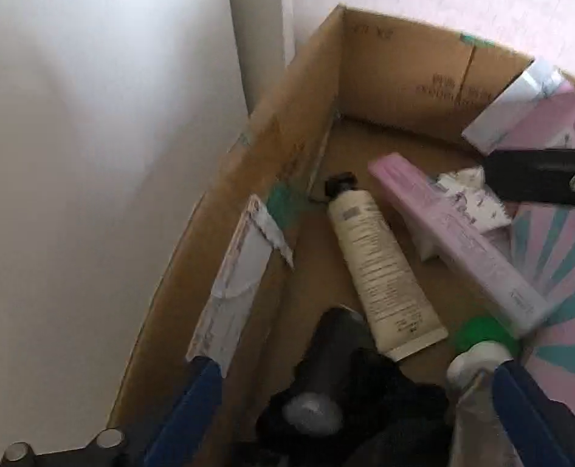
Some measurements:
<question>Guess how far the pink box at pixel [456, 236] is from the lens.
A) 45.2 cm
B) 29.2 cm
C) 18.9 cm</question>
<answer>C) 18.9 cm</answer>
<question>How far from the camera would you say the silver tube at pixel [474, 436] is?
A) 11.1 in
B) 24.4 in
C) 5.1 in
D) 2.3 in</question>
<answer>C) 5.1 in</answer>
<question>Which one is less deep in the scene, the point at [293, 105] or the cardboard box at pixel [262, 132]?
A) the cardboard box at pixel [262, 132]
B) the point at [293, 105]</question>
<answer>A) the cardboard box at pixel [262, 132]</answer>
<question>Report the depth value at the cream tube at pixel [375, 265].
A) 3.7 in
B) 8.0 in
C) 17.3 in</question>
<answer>B) 8.0 in</answer>
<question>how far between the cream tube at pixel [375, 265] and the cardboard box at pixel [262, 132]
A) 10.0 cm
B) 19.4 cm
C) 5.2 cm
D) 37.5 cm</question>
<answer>A) 10.0 cm</answer>
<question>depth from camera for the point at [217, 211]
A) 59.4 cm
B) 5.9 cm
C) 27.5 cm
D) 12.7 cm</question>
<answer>D) 12.7 cm</answer>
